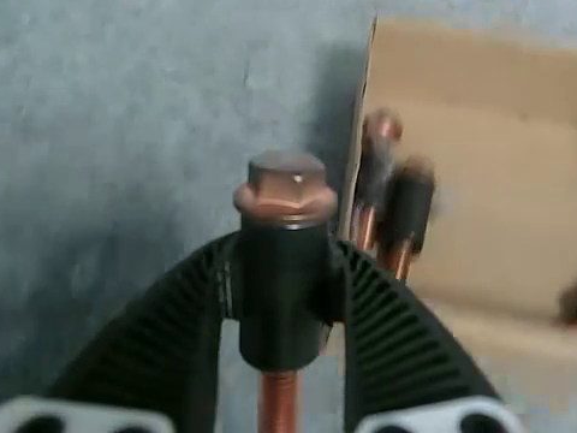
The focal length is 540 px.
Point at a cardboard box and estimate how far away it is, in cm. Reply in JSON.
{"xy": [554, 147], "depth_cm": 30.4}
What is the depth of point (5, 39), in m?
0.32
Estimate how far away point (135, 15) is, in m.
0.34
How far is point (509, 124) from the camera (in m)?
0.31
